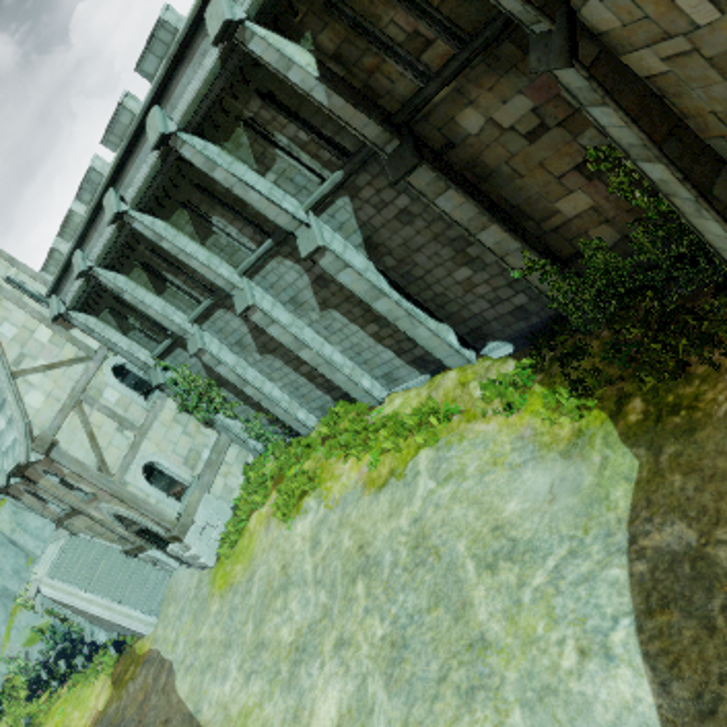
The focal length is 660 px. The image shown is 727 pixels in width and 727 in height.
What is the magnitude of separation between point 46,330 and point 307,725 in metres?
15.3

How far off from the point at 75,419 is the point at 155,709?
9288 millimetres

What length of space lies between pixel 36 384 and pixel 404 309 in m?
13.7

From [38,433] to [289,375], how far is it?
8.79 meters

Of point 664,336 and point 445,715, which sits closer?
point 445,715

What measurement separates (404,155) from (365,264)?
3.72 m

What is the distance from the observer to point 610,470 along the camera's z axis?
40.7 ft

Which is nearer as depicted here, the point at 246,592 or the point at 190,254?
the point at 190,254

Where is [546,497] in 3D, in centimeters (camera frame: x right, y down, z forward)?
(313, 225, 1315)

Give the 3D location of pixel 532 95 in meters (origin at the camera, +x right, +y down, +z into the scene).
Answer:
(2.94, -4.79, 11.71)

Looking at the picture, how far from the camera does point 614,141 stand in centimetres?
1038

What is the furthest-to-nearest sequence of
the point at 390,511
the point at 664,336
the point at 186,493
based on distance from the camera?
the point at 186,493, the point at 390,511, the point at 664,336

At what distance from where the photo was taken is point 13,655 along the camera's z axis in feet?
113

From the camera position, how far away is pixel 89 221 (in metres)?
18.1

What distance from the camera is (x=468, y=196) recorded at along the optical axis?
13.2 metres

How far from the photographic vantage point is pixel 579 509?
12378 mm

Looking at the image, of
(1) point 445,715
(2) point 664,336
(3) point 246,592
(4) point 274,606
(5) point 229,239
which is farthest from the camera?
(3) point 246,592

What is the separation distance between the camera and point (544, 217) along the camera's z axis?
13.7 metres

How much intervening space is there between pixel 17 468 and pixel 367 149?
59.3ft

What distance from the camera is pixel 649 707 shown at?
9.72 m

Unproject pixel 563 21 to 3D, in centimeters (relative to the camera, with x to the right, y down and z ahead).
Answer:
(265, -461, 876)

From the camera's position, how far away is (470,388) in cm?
1666

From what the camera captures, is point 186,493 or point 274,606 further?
point 186,493
